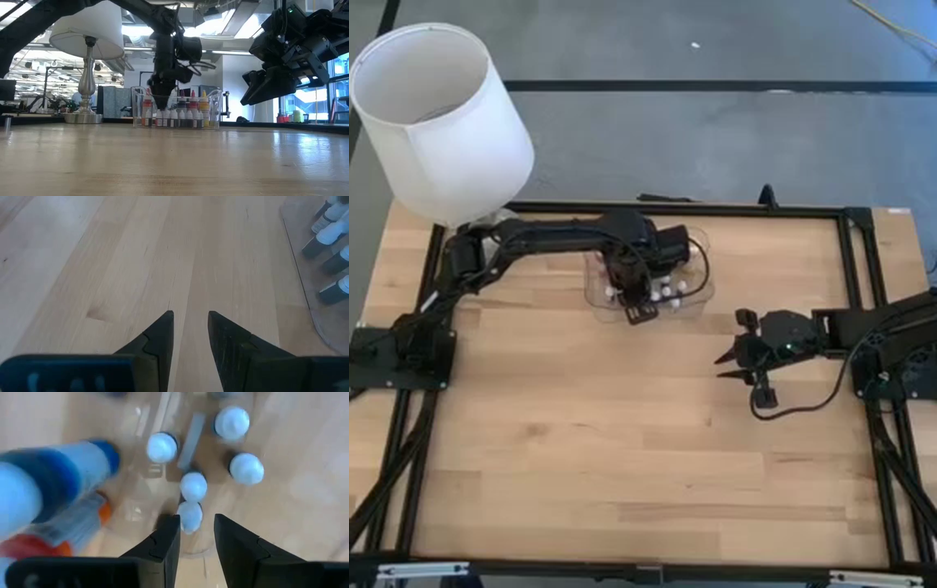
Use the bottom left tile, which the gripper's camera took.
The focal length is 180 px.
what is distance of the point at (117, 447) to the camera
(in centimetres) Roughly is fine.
16 centimetres

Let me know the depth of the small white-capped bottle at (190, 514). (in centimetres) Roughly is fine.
14 centimetres

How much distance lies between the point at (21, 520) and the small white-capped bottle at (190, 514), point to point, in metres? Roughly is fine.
0.10 metres

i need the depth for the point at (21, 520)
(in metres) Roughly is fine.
0.07 metres

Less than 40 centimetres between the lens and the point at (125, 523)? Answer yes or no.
yes

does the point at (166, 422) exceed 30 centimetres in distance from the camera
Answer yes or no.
no

